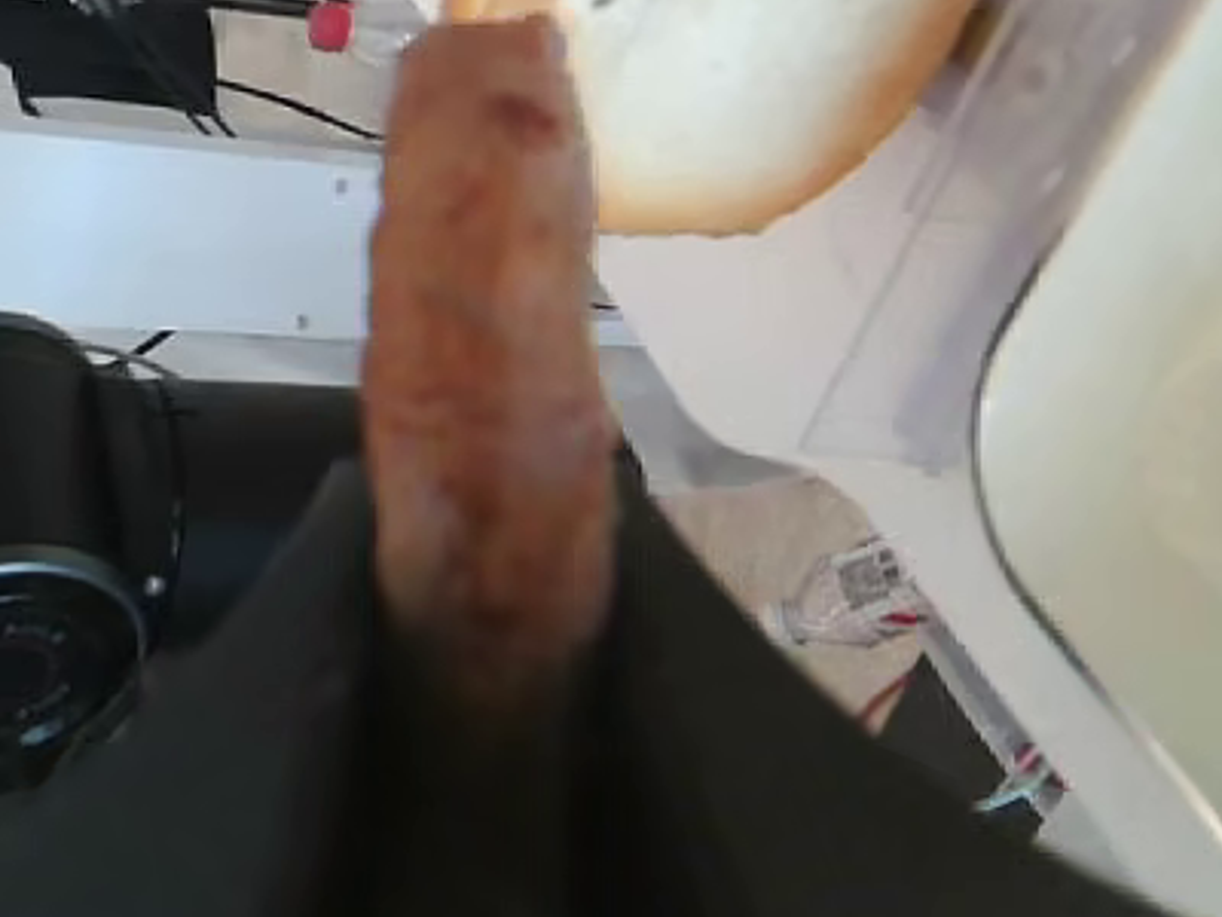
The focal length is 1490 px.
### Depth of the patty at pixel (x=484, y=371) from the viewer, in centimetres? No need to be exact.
I'd estimate 9 cm.

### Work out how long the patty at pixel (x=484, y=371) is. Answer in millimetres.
My estimate is 47 mm.

